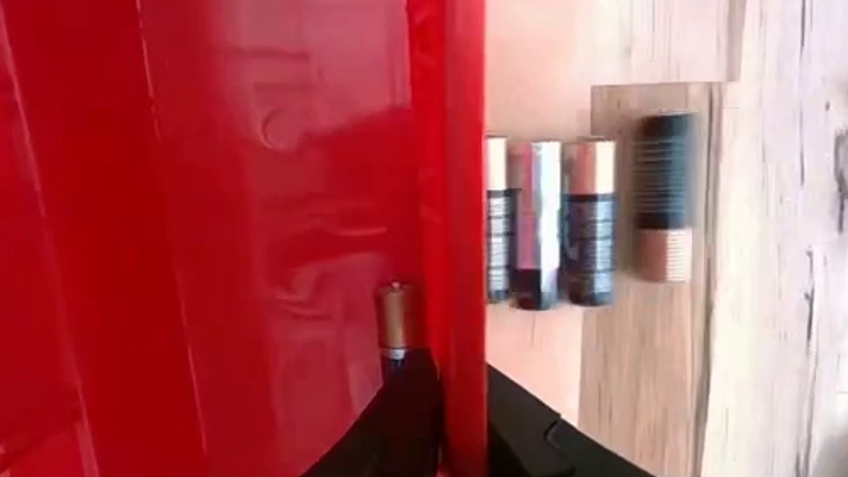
(1) For the next grasp on the black-and-copper battery at pixel (587,235), shift left or shift right?
A. left
B. right
Solution: B. right
(2) How far does the hand have to reach forward to get level with the black-and-copper battery at pixel (587,235)?
A. 42 millimeters
B. 27 millimeters
C. 67 millimeters
D. 106 millimeters
Solution: C. 67 millimeters
